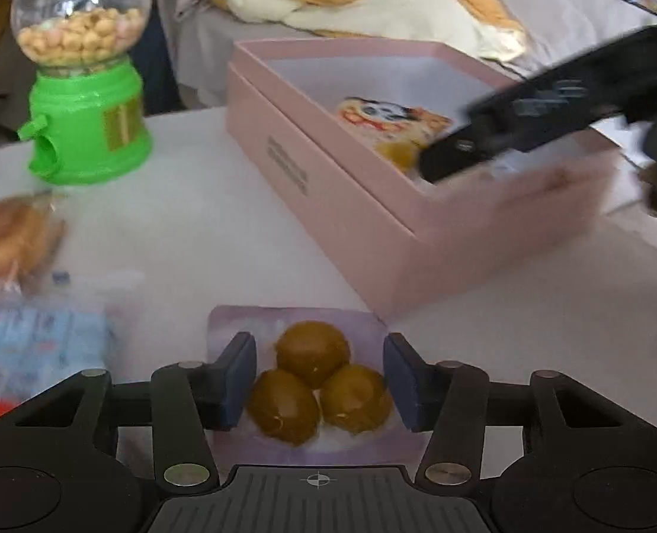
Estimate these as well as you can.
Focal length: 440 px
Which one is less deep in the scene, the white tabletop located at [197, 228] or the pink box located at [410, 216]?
The pink box.
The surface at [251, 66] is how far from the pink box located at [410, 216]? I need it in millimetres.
152 mm.
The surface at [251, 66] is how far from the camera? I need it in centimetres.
25 cm.
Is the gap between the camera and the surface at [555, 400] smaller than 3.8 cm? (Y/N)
N.
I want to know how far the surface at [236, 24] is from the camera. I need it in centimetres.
88 cm.
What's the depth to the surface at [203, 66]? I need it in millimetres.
1002 mm.
